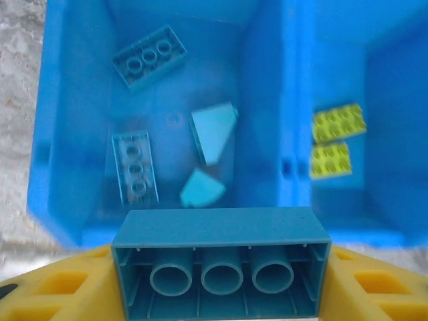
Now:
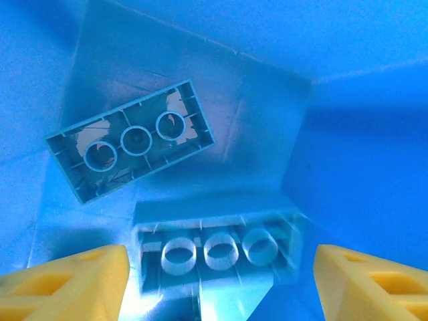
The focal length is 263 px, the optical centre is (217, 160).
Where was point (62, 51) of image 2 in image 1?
[117, 30]
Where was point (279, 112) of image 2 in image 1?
[228, 41]
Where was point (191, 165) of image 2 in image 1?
[186, 76]
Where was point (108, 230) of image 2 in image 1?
[149, 115]
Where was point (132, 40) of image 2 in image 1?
[146, 20]
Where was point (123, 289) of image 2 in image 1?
on the gripper
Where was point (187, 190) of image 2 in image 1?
[187, 89]
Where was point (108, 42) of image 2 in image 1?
[136, 23]
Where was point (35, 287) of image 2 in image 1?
on the gripper
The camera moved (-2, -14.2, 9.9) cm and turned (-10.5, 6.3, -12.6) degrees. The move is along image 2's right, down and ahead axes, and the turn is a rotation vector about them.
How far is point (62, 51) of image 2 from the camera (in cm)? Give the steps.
In image 1: (117, 30)
Lens distortion: small
Without the rotation = (117, 30) rotated by (10.5, -6.3, 12.6) degrees = (110, -72)
Disparity in y = -72 - 51 = -123 px
Pixels from centre = -72 - 160 = -232 px
Depth = (focal length · move down - pixels from centre · move ahead) / disparity = (263 · (-14.2) - (-232) · 9.9) / (-123) = (-3734.6 - (-2296.8)) / (-123) = -1437.8 / (-123) = 11.7 cm
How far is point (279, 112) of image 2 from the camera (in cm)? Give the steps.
In image 1: (228, 41)
Lens distortion: small
Without the rotation = (228, 41) rotated by (10.5, -6.3, 12.6) degrees = (233, -19)
Disparity in y = -19 - 112 = -131 px
Pixels from centre = -19 - 160 = -179 px
Depth = (focal length · move down - pixels from centre · move ahead) / disparity = (263 · (-14.2) - (-179) · 9.9) / (-131) = (-3734.6 - (-1772.1)) / (-131) = -1962.5 / (-131) = 15.0 cm
